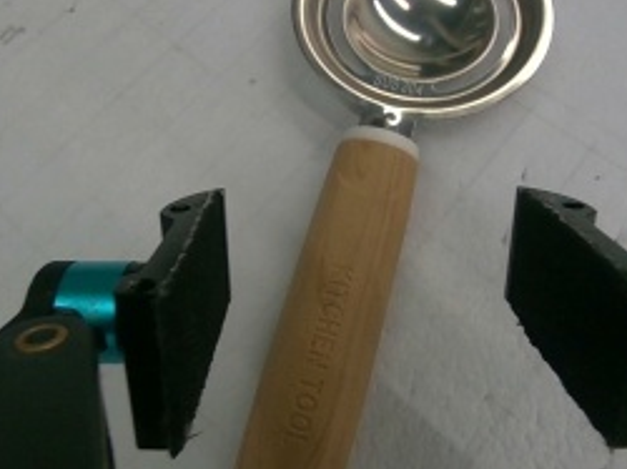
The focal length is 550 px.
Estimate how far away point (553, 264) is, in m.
0.087
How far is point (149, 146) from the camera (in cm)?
15.7
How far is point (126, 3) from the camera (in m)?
0.178
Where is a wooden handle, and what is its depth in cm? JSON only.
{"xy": [334, 322], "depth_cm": 11.7}
